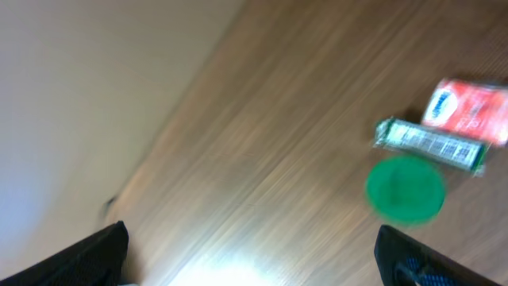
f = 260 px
1. which side of the image does the small red-and-white packet need to move toward to line up with the gripper?
left
2. In which horizontal direction in the image should the gripper be moved to increase its clearance from the green lid?
left
3. On the screen, which way vertically is the green lid from the small red-and-white packet? Up or down?
down
